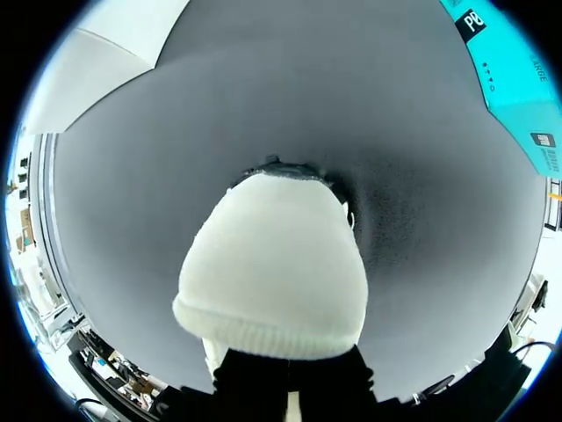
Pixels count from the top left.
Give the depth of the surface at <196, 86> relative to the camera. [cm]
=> 11.6cm
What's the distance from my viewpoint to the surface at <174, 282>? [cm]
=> 16.0cm
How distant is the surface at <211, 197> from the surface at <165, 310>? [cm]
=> 17.1cm
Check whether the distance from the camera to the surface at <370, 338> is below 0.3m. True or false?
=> true
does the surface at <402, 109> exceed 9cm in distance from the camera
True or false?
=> true
